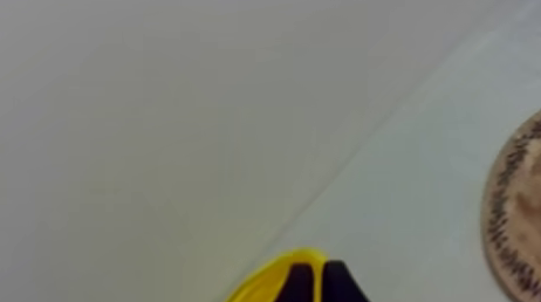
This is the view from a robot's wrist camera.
How much distance separates the camera from the surface at x=435, y=207 (millimeters)? Return JSON.
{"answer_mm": 571}

I want to know how far the surface at x=56, y=67 is from the camera. Measure in millimeters. Return JSON.
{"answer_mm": 517}

Depth to the surface at x=351, y=4, please. Measure in millimeters. Return JSON.
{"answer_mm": 642}

Checking: how far is the surface at x=239, y=97 from the surface at x=435, y=207 (millimeters)? Return JSON.
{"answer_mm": 305}

Can you tell how far the surface at x=16, y=77 is from the camera (millimeters)? Return JSON.
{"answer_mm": 499}

